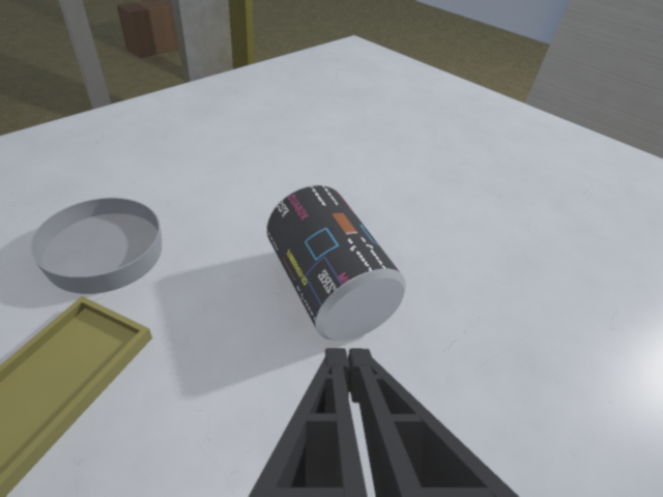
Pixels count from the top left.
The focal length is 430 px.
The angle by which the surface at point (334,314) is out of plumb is 1 degree.
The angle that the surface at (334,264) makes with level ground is 28 degrees.
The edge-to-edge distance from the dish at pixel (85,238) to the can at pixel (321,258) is 92 mm.
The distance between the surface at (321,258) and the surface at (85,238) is 224 mm.
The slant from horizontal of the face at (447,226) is 0 degrees.
